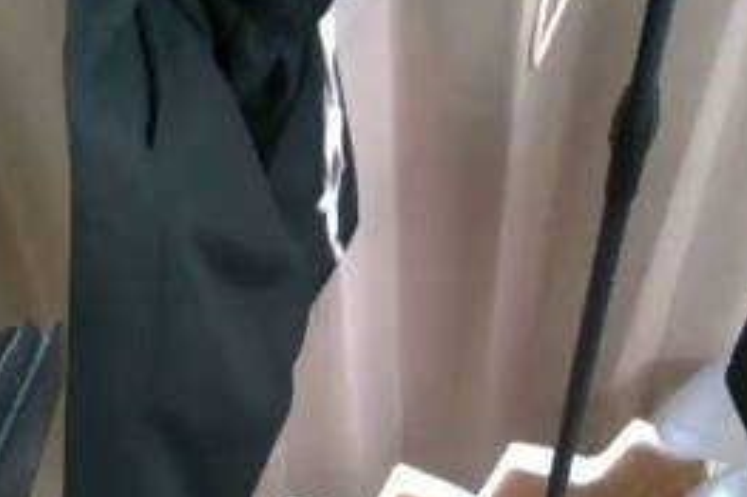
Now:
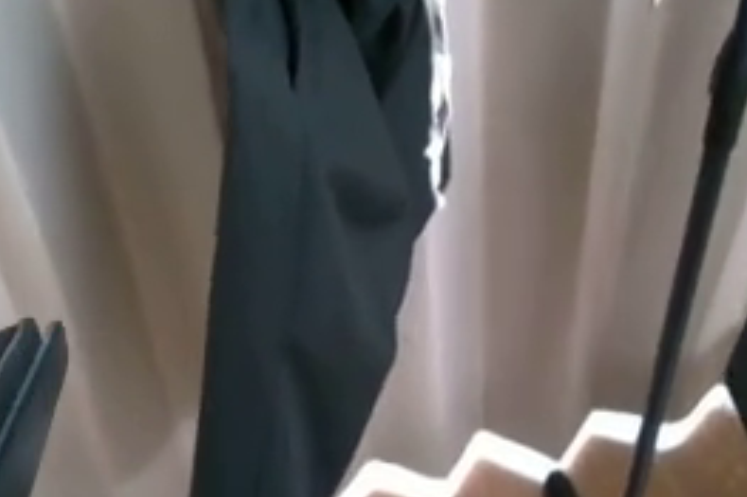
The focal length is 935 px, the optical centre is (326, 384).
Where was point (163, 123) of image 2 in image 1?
[58, 159]
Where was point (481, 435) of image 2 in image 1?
[401, 470]
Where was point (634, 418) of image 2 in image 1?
[549, 454]
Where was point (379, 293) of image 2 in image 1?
[266, 349]
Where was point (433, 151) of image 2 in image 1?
[327, 203]
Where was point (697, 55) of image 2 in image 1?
[600, 104]
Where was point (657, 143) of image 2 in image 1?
[568, 181]
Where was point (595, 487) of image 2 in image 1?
out of view
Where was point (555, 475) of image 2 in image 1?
out of view
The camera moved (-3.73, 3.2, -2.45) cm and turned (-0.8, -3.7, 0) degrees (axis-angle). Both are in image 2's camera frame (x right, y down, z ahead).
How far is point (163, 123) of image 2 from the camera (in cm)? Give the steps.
Match in image 1: (58, 159)
Lens distortion: small
Corrected for the turn = (58, 159) rotated by (0.8, 3.7, 0) degrees = (121, 149)
Disparity in x = 121 - 163 = -42 px
Pixels from centre = 121 - 326 = -205 px
Depth = (focal length · move right - pixels from centre · move ahead) / disparity = (935 · (-3.73) - (-205) · (-2.45)) / (-42) = (-3487.55 - 502.25) / (-42) = -3989.8 / (-42) = 95.0 cm
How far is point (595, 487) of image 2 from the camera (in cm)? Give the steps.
Match in image 1: out of view, so can't triangulate
Depth ≈ 144.8 cm
